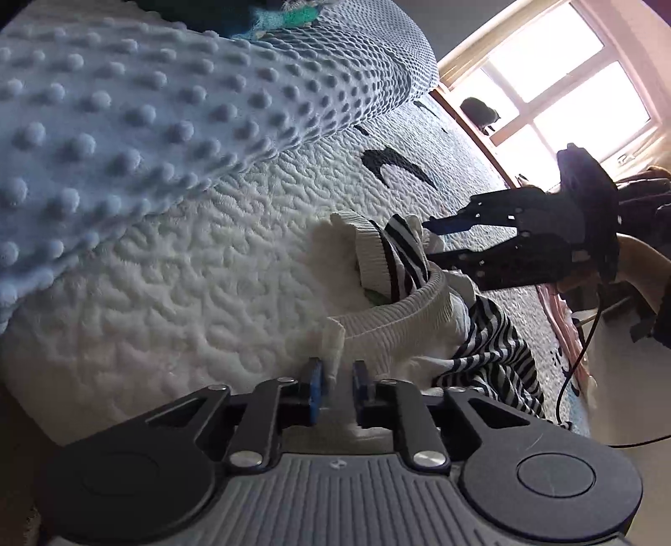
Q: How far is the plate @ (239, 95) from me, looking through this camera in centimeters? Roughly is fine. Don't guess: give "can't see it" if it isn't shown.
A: can't see it
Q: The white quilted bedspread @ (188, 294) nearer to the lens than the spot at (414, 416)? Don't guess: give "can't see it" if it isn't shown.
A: no
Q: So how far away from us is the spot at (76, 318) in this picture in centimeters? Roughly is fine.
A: 11
